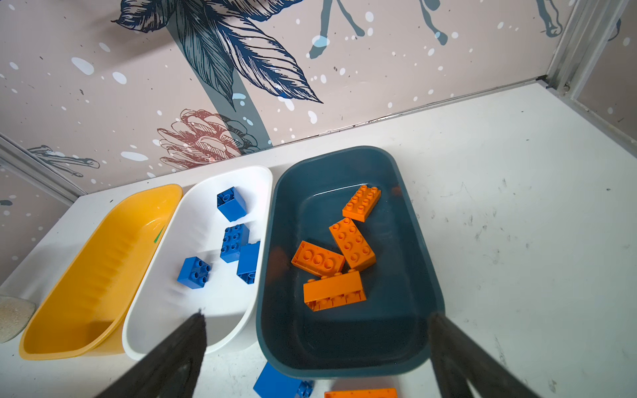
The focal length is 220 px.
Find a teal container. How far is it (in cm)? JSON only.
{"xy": [347, 370], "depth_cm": 16.4}
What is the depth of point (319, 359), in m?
0.227
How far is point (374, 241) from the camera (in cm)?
28.8
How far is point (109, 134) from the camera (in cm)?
53.7
